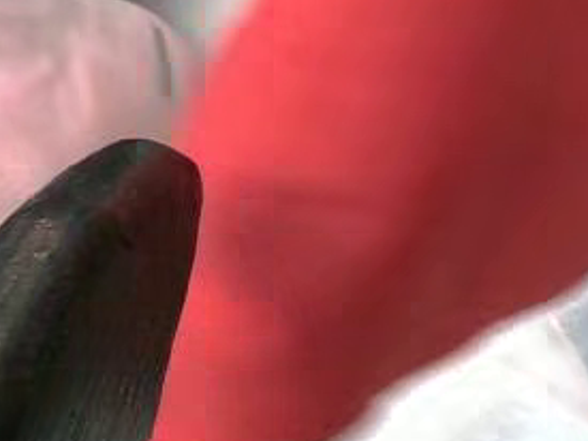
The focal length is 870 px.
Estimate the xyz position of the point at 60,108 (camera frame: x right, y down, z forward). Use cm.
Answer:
(-16.6, -8.2, 64.5)

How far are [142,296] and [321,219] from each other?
3.9 cm

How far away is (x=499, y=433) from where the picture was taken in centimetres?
69.9

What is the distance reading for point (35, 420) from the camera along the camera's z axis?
0.213 ft

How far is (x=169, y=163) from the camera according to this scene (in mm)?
95

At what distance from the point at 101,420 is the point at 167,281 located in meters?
0.02

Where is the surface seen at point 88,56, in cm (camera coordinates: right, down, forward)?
(-15.4, -12.4, 66.8)

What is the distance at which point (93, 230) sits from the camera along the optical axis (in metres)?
0.08

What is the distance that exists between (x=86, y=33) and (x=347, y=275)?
1.962 feet

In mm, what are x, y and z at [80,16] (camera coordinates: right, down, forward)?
(-163, -158, 678)

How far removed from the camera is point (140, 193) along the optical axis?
85mm

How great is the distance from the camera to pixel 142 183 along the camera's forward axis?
87 mm

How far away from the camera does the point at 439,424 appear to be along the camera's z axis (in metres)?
0.72

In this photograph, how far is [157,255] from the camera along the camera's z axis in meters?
0.09

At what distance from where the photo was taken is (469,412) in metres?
0.71

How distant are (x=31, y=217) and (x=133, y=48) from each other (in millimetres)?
649
